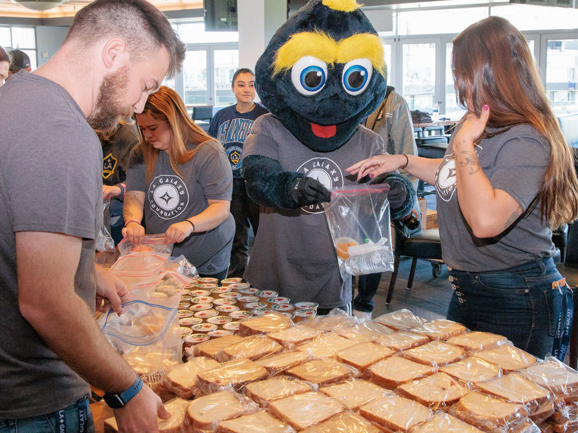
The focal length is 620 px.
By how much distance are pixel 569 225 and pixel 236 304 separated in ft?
8.39

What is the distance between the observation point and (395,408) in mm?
1223

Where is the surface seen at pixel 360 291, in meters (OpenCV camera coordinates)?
(0.32, 0.33, 2.75)

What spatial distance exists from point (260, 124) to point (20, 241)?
4.74ft

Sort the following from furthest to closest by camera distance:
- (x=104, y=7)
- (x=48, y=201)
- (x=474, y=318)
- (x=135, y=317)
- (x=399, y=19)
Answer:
(x=399, y=19), (x=474, y=318), (x=135, y=317), (x=104, y=7), (x=48, y=201)

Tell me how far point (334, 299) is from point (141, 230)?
2.61ft

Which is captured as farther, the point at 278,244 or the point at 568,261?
the point at 568,261

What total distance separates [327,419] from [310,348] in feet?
1.04

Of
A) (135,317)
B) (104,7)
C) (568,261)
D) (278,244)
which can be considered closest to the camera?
(104,7)

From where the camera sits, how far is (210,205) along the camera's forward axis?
2604 mm

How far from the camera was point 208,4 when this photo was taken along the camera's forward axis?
31.0ft

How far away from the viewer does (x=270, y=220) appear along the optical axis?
7.63ft

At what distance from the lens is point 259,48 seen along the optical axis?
8.94 m

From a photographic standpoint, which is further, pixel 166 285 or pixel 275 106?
pixel 275 106

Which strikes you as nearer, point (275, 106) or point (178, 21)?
point (275, 106)

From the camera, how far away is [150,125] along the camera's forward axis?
101 inches

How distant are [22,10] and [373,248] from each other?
1614 centimetres

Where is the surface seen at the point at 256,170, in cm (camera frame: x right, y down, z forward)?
(-11, -16, 219)

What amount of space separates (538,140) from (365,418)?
0.97m

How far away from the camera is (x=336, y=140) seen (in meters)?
2.27

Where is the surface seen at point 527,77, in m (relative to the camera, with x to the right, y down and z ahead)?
(0.69, -0.40, 1.81)

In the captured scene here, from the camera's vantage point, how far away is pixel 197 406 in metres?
1.23

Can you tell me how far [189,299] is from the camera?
2.02m
